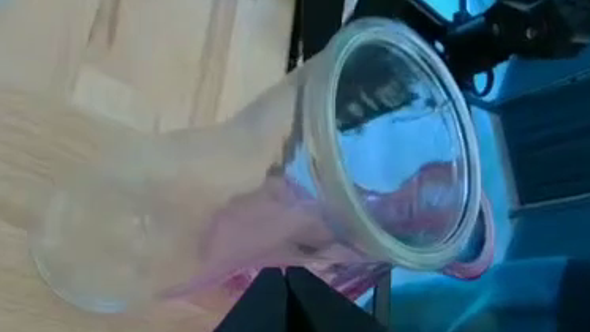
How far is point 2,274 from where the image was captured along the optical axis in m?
0.166

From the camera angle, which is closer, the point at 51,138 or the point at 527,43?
the point at 51,138

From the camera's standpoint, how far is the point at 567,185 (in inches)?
104.11

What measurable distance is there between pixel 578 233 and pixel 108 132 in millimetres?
2724

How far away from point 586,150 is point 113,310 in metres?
2.865

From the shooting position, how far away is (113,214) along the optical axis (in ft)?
0.653

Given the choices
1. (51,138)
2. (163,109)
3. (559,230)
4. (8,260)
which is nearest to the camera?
(8,260)

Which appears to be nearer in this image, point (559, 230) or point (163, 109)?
point (163, 109)

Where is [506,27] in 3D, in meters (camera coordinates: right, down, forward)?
(0.245, -0.161, 0.643)

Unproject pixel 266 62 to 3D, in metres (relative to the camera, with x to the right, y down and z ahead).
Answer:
(-0.028, -0.097, 0.488)

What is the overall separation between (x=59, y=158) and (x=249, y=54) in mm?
306

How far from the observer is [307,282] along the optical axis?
0.316ft

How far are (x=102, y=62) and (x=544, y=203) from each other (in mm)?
2696

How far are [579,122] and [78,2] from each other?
2.823m

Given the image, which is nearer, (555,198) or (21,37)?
(21,37)

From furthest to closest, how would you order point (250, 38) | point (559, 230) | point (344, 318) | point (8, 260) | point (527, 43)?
point (559, 230), point (527, 43), point (250, 38), point (8, 260), point (344, 318)

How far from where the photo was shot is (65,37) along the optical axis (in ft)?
1.167

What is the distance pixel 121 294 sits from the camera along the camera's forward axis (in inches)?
7.60

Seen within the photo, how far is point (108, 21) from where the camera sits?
383mm

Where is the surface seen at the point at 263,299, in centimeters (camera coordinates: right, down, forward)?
(-0.6, 2.3, 8.6)

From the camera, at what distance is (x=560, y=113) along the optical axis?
279.9cm

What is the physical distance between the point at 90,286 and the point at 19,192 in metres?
0.044

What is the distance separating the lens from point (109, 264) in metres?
0.193
